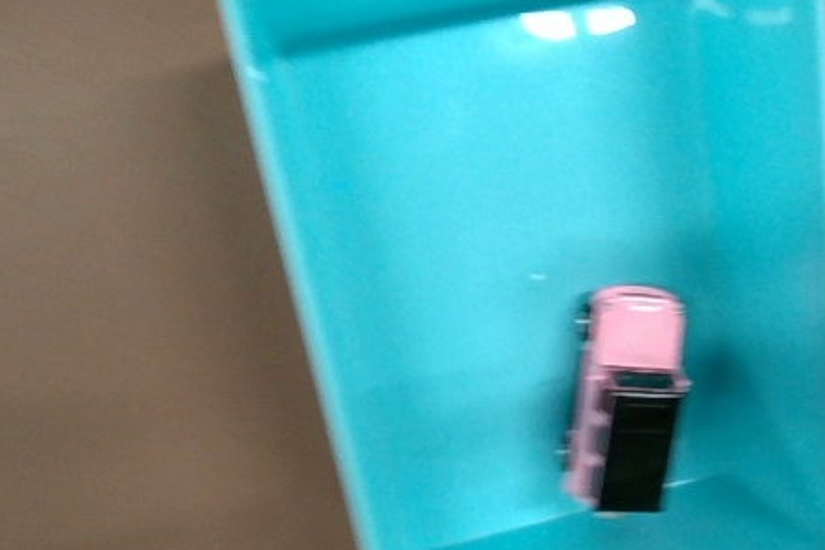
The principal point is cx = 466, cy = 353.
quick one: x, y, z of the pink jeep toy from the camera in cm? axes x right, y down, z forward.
(8.6, 2.1, 37.7)
